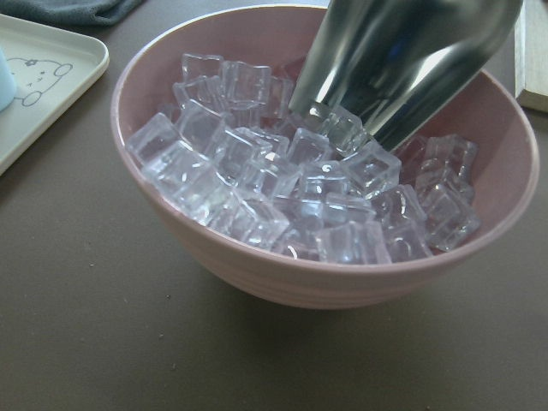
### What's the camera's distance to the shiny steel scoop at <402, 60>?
8 inches.

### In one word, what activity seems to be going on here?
Scooping

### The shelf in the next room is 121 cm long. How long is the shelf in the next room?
The shelf in the next room is 121 cm long.

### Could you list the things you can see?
Bowl, clear cubes, metal scoop, tray, dark cloth, table

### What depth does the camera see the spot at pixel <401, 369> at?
9 inches.

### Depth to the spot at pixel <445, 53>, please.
8 inches.

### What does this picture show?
A shiny metal scoop dips into a pink bowl full of clear, ice-like cubes on a grayish-brown surface, with part of a pale tray at the left.

